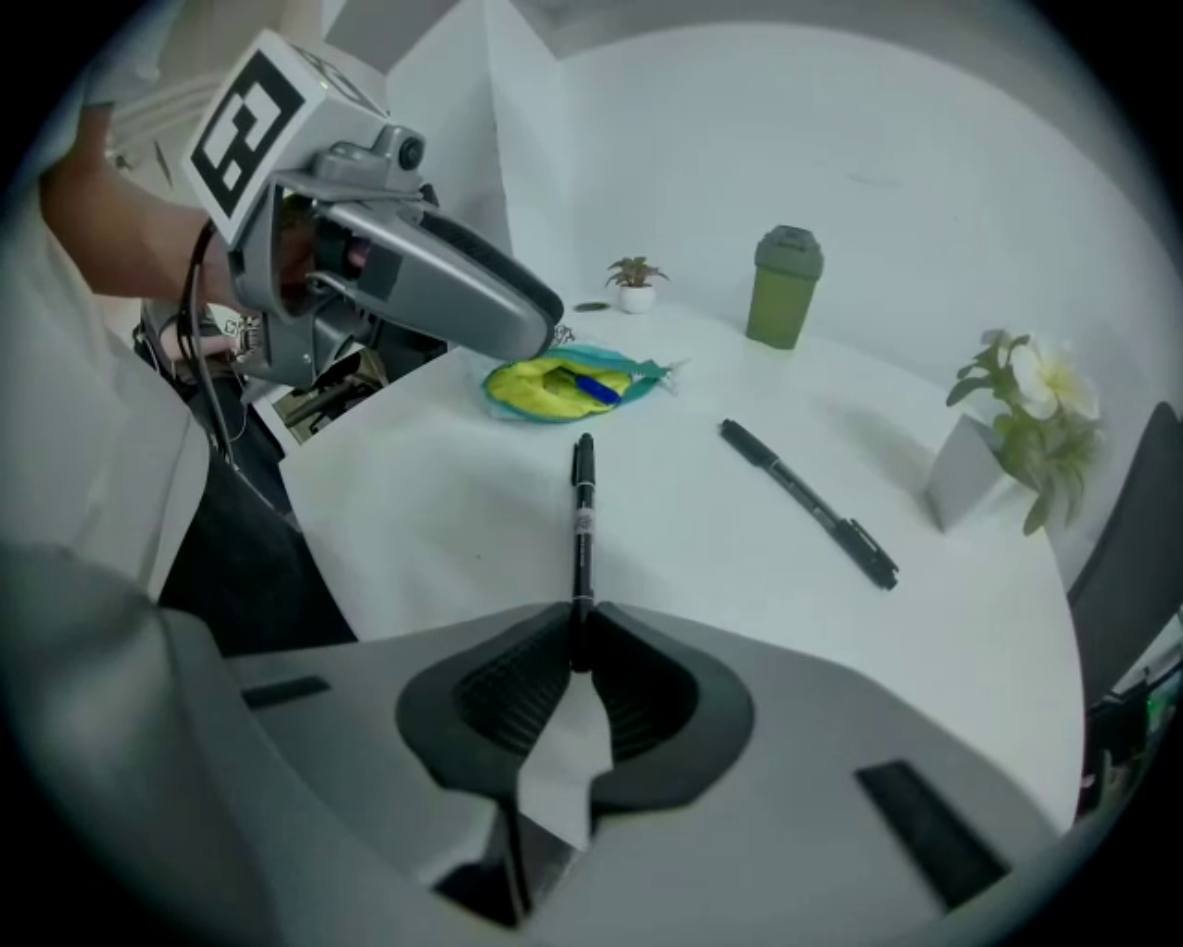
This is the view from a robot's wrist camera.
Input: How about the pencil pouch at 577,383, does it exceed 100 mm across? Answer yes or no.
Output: No.
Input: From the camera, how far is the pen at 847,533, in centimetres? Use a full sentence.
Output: Measured from the camera, the pen at 847,533 is 12.4 cm away.
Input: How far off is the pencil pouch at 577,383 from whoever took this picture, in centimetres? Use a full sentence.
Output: Relative to the camera, the pencil pouch at 577,383 sits at a depth of 22.0 cm.
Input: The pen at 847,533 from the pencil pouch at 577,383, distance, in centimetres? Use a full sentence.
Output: Measured point to point, the pen at 847,533 and the pencil pouch at 577,383 are 21.2 cm apart.
